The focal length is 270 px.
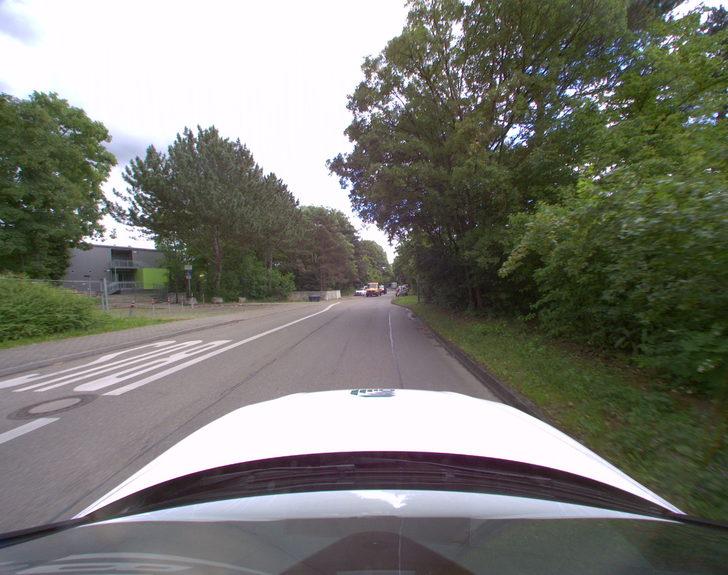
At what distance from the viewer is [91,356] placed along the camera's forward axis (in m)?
6.44

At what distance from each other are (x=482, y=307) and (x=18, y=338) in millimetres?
14575

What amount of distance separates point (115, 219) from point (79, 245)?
21.3 m

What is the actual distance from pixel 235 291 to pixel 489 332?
75.5 feet

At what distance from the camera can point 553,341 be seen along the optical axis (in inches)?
212

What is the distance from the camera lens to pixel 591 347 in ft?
15.2

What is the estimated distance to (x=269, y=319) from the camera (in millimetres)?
13793

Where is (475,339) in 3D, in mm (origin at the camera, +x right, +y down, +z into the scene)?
(2395, 1190, 6125)

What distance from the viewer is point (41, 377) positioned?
4886 mm

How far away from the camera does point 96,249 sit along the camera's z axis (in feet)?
133

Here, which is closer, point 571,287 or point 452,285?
point 571,287

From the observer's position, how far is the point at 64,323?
28.9ft

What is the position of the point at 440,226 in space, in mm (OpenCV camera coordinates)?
(3972, -3280, 15214)

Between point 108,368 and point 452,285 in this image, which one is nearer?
point 108,368

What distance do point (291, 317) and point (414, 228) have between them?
869 cm

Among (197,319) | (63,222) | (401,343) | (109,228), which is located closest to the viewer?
(401,343)

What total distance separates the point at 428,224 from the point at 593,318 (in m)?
11.8

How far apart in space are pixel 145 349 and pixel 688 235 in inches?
397

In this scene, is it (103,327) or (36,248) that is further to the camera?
(36,248)

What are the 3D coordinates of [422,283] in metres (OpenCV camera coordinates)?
(3.54, -0.17, 17.95)

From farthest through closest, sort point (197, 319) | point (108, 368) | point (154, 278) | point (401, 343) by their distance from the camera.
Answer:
point (154, 278) > point (197, 319) > point (401, 343) > point (108, 368)

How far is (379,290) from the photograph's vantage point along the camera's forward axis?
46.9 meters

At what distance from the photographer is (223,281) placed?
88.0 feet
